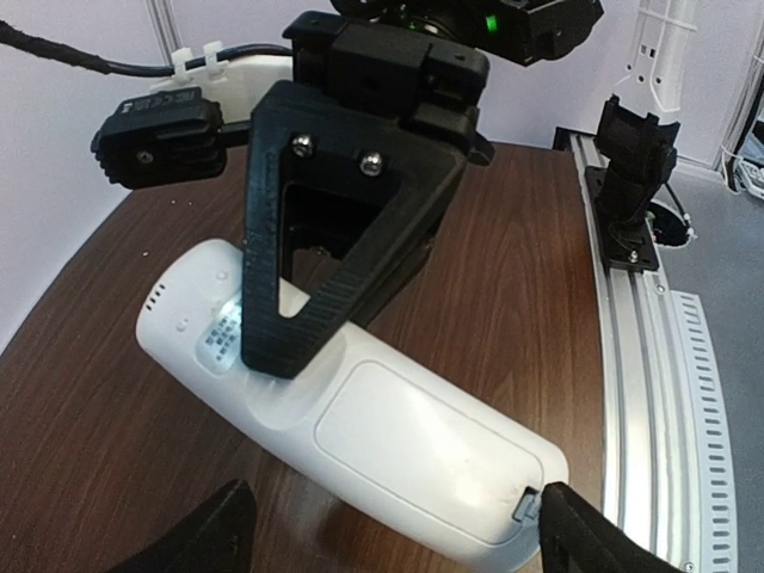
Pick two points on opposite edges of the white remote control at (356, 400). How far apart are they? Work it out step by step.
Real size ≈ 4.2 cm
Endpoints: (309, 477), (390, 346)
Apparent size = sqrt((390 - 309)^2 + (477 - 346)^2) = 154 px
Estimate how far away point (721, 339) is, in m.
0.315
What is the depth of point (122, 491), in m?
0.262
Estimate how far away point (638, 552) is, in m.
0.055
